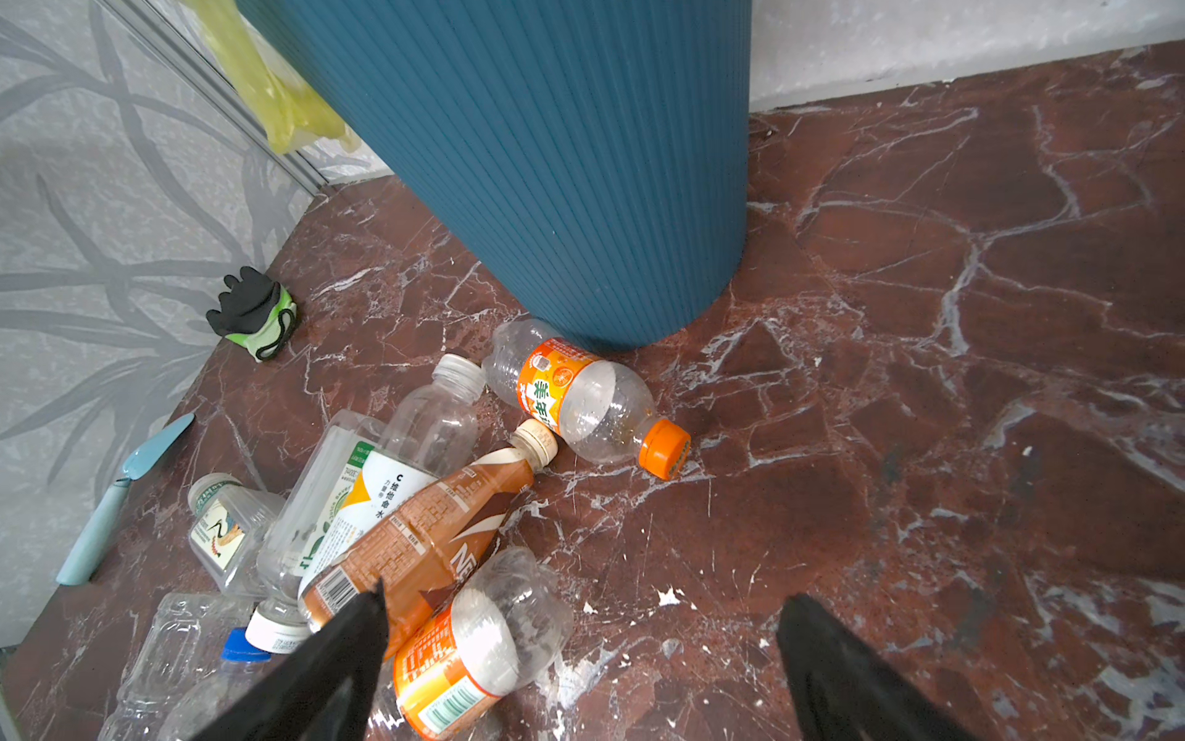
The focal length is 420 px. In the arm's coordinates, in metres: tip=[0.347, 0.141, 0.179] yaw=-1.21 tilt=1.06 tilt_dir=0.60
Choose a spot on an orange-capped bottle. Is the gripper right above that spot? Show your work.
Orange-capped bottle: at (584, 400)
Going straight down, the gripper lands at: (695, 628)
Gap right in the image ~ -0.041 m
Gap up in the image ~ 0.114 m
Image right, in the arm's axes = (cos(yaw), sin(yaw)) = (cos(-1.21), sin(-1.21)) = (0.353, -0.936)
Image up, in the arm's axes = (-sin(yaw), cos(yaw)) = (0.936, 0.353)
Move = gap right * image right + gap up * image up = -0.041 * (0.353, -0.936) + 0.114 * (0.936, 0.353) = (0.092, 0.079) m
Goal = tip + move = (0.347, 0.141) + (0.092, 0.079) = (0.439, 0.220) m
Length of the move = sqrt(0.092**2 + 0.079**2) = 0.121 m
Lined up (within 0.02 m)? 0.121 >= 0.02, so no
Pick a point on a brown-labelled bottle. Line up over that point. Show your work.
Brown-labelled bottle: at (436, 533)
Going straight down, the gripper lands at: (695, 628)
Gap right in the image ~ -0.125 m
Gap up in the image ~ 0.045 m
Image right, in the arm's axes = (cos(yaw), sin(yaw)) = (cos(-1.21), sin(-1.21)) = (0.353, -0.936)
Image up, in the arm's axes = (-sin(yaw), cos(yaw)) = (0.936, 0.353)
Move = gap right * image right + gap up * image up = -0.125 * (0.353, -0.936) + 0.045 * (0.936, 0.353) = (-0.002, 0.133) m
Goal = tip + move = (0.347, 0.141) + (-0.002, 0.133) = (0.345, 0.274) m
Length of the move = sqrt((-0.002)**2 + 0.133**2) = 0.133 m
Lined up before moving (within 0.02 m)? 0.133 >= 0.02, so no
